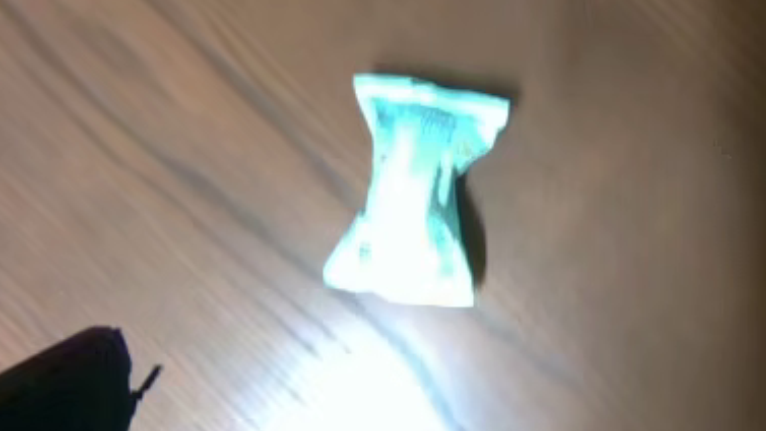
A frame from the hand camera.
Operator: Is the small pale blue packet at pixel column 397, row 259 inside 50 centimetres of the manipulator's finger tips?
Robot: yes
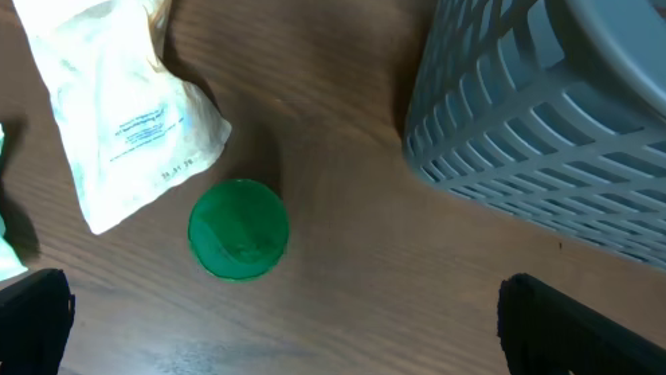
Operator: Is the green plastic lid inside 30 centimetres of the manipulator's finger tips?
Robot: yes
